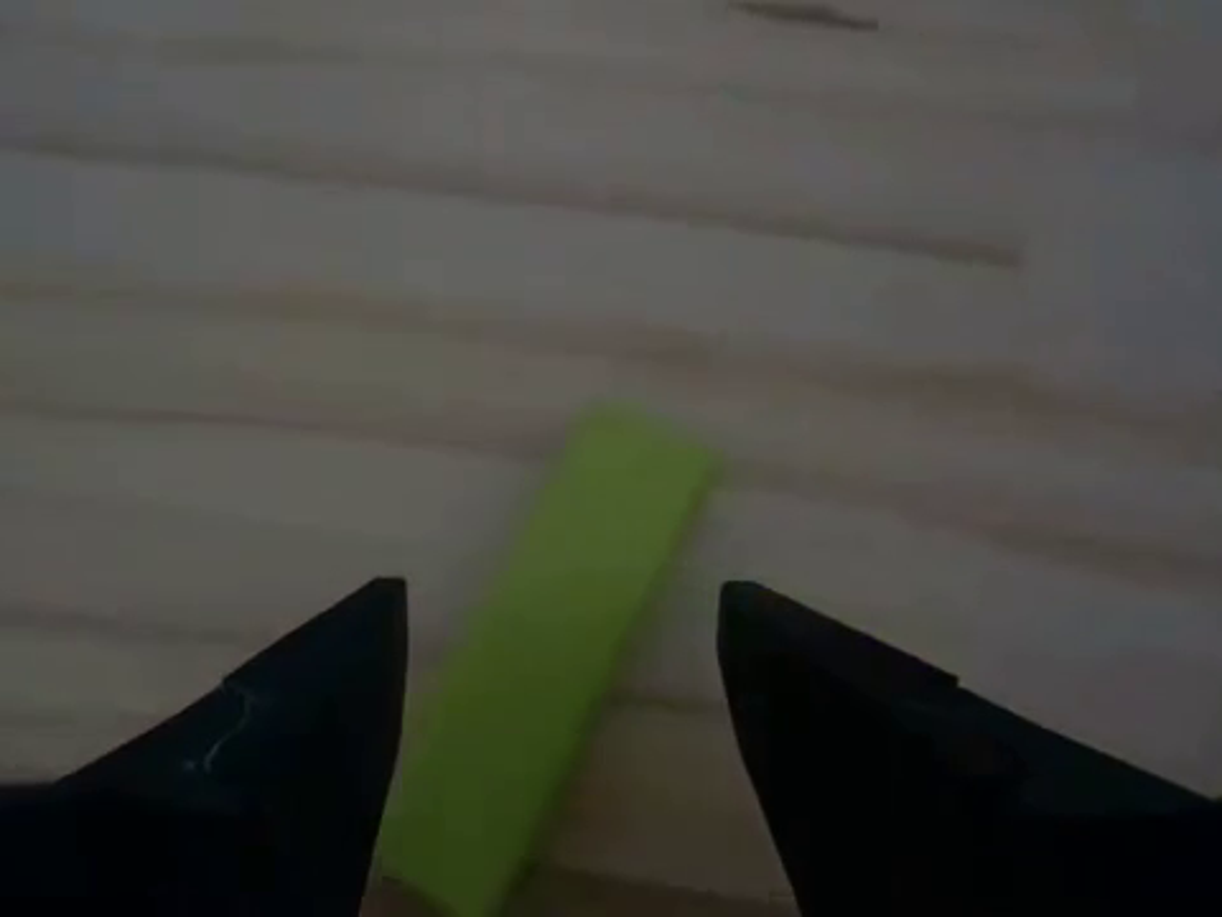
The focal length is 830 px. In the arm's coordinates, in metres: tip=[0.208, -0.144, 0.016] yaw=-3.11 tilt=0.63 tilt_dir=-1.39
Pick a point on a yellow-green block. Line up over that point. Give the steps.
Yellow-green block: at (596, 551)
Going straight down, the gripper lands at: (572, 615)
Error right in the picture: about 0.003 m
Error up in the picture: about 0.010 m
Picture right, in the arm's axes = (cos(yaw), sin(yaw)) = (cos(-3.11), sin(-3.11)) = (-1.000, -0.032)
Picture up, in the arm's axes = (-sin(yaw), cos(yaw)) = (0.032, -1.000)
Move = error right * picture right + error up * picture up = 0.003 * (-1.000, -0.032) + 0.010 * (0.032, -1.000) = (-0.003, -0.010) m
Goal = tip + move = (0.208, -0.144) + (-0.003, -0.010) = (0.205, -0.154) m
Length of the move = sqrt((-0.003)^2 + (-0.010)^2) = 0.010 m
Lined up to begin with (within 0.02 m)? 0.010 < 0.02, so yes
